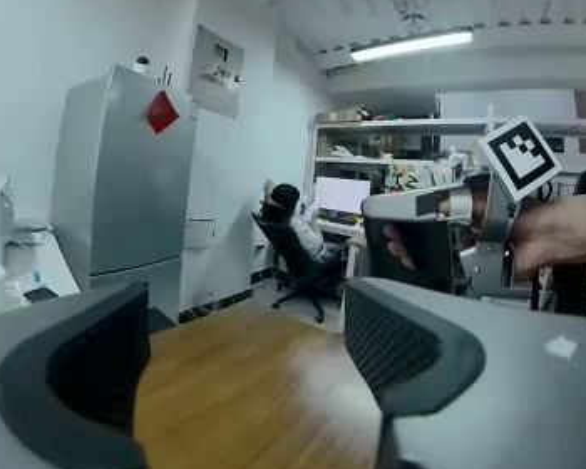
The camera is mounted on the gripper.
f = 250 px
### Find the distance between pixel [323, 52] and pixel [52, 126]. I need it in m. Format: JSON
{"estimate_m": 3.36}

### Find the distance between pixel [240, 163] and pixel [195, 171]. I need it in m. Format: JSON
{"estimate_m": 0.45}

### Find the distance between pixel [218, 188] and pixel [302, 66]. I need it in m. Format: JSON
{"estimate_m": 2.06}

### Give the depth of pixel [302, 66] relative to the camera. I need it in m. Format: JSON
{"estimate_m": 2.69}

